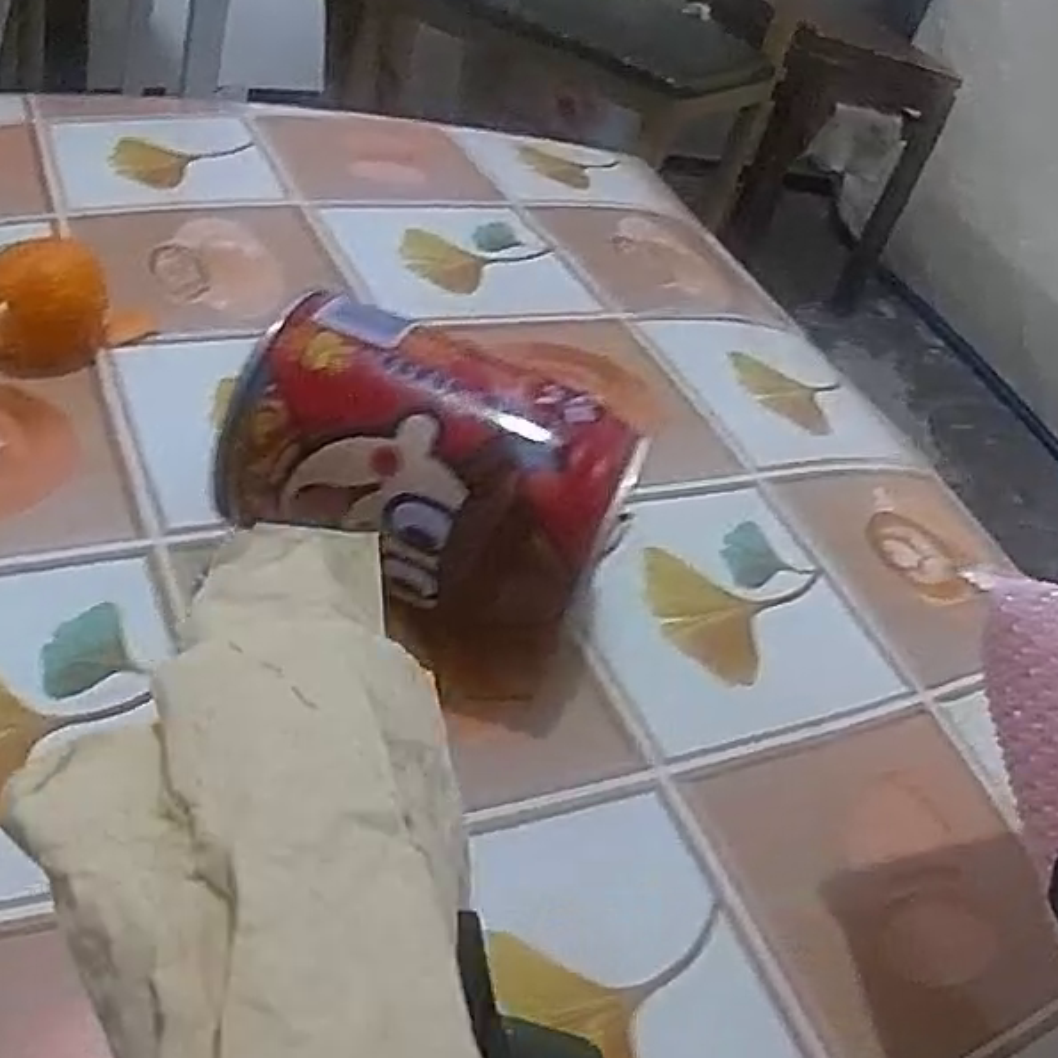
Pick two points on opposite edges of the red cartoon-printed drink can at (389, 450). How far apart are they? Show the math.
Real span ≈ 9.0 cm
Endpoints: (237, 387), (610, 542)
Apparent span = √((610 − 237)² + (542 − 387)²) = 404 px
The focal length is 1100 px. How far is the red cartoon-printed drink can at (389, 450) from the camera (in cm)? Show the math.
Distance from the camera = focal length × real span / apparent span = 1100 × 9.0 / 404 = 24.5 cm
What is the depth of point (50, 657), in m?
0.247
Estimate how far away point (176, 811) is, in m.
0.087
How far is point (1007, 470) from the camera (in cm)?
136.5
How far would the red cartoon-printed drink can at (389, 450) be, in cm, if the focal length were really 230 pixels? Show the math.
Distance from the camera = focal length × real span / apparent span = 230 × 9.0 / 404 = 5.1 cm
